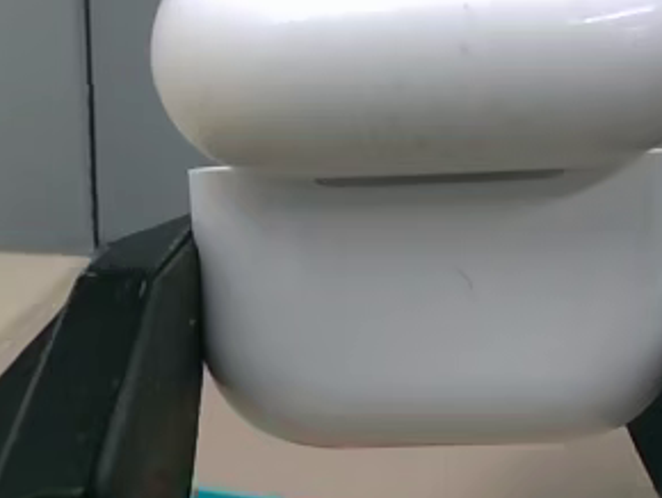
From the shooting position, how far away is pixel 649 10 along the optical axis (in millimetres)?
72

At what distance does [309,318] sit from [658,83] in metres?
0.039

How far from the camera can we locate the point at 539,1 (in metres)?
0.073

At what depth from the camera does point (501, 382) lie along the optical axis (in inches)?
3.45

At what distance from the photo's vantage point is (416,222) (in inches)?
3.36

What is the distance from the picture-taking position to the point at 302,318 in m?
0.088

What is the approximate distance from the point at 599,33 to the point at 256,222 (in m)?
0.036

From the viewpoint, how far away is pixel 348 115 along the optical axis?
76 mm

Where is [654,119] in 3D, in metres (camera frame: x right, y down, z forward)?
(0.028, -0.011, 0.076)

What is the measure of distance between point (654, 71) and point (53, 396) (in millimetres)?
54

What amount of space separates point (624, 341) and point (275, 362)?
3.4 centimetres

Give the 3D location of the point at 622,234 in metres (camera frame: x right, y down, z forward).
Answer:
(0.027, -0.001, 0.084)

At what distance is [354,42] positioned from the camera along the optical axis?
74 millimetres

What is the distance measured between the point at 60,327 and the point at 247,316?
0.066ft

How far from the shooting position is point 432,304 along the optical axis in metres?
0.087

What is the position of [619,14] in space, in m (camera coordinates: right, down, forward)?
(0.024, -0.019, 0.072)

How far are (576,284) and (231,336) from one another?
0.112 feet

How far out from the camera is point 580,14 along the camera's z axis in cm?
7.2
